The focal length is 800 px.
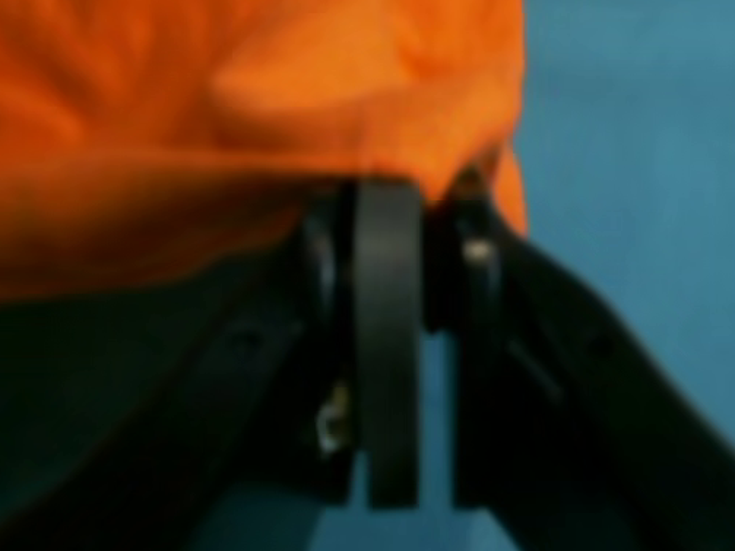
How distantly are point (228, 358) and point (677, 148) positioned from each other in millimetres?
216

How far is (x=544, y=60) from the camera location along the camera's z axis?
27.5 cm

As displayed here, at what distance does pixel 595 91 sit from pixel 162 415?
229 mm

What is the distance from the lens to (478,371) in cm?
9.2

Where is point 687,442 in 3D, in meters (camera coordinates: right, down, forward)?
(0.027, 0.014, 0.067)

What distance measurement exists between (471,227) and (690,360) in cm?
16.8

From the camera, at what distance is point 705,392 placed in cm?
23.5

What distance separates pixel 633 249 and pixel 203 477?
0.210m

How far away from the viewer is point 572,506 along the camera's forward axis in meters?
0.074

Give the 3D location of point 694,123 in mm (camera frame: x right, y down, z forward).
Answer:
(109, -51, 258)

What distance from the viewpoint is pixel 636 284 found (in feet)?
0.812

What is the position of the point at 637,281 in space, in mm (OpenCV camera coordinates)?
(86, 2, 248)

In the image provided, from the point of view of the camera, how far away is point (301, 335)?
0.086 meters

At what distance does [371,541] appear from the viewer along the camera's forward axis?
24.3 cm

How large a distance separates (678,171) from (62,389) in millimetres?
214

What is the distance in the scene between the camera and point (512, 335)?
3.50 inches

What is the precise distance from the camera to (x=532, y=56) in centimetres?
27.6
